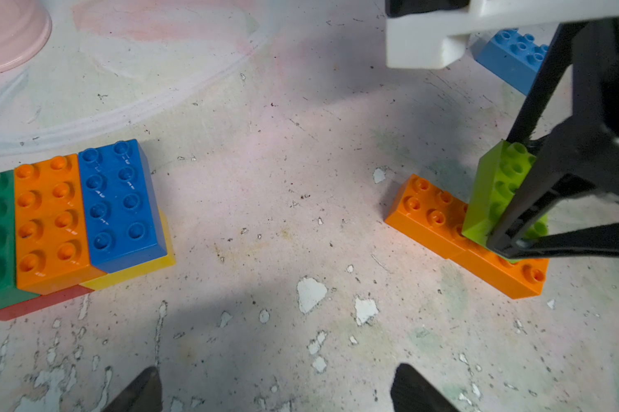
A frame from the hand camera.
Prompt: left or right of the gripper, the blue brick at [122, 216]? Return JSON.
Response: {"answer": "left"}

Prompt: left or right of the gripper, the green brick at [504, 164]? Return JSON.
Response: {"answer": "right"}

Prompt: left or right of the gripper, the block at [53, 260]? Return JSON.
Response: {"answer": "left"}

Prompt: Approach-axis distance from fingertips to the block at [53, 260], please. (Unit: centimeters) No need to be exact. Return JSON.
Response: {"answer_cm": 5}

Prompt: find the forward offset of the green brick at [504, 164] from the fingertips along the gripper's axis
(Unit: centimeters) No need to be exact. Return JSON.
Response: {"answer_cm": 8}

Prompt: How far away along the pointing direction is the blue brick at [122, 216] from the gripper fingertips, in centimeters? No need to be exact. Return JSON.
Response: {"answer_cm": 6}

